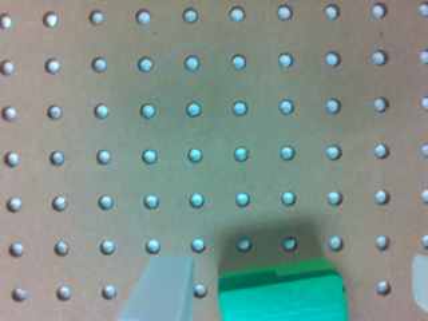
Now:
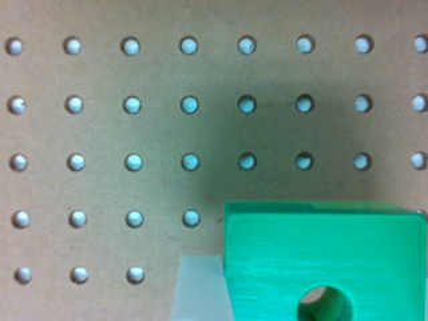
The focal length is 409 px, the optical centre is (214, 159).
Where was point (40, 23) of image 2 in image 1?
[77, 139]
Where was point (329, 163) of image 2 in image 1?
[309, 246]
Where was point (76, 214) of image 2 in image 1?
[108, 289]
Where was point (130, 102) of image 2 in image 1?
[149, 199]
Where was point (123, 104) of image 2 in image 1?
[144, 201]
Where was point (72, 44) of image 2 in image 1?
[103, 154]
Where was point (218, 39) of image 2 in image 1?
[218, 149]
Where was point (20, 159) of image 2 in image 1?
[62, 246]
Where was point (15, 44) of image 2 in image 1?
[57, 155]
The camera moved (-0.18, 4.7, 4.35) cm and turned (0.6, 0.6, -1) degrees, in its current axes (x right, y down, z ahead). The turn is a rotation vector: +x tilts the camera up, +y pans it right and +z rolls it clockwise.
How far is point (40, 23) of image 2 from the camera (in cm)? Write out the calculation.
In image 1: (77, 139)
Lens distortion: small
Corrected for the turn = (77, 139) rotated by (-0.6, -0.6, 1) degrees = (73, 141)
Disparity in y = 141 - 23 = 118 px
Pixels from centre = 141 - 159 = -18 px
Depth = (focal length * move down - pixels from centre * move ahead) / disparity = (409 * 4.7 - (-18) * 4.35) / 118 = (1922.3 - (-78.3)) / 118 = 2000.6 / 118 = 17.0 cm
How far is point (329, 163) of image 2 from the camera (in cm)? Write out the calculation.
In image 1: (309, 246)
Lens distortion: small
Corrected for the turn = (309, 246) rotated by (-0.6, -0.6, 1) degrees = (303, 252)
Disparity in y = 252 - 163 = 89 px
Pixels from centre = 252 - 159 = 93 px
Depth = (focal length * move down - pixels from centre * move ahead) / disparity = (409 * 4.7 - 93 * 4.35) / 89 = (1922.3 - 404.55) / 89 = 1517.75 / 89 = 17.1 cm
